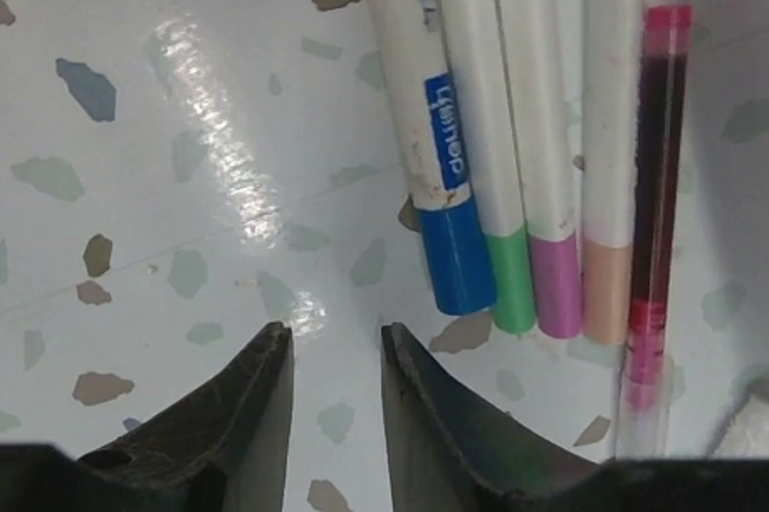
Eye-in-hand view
**Work out how far the blue cap is from the camera's viewpoint.
[A] 172 millimetres
[B] 286 millimetres**
[A] 172 millimetres

**open gripper how much for the blue cap?
[A] 16 millimetres
[B] 30 millimetres**
[A] 16 millimetres

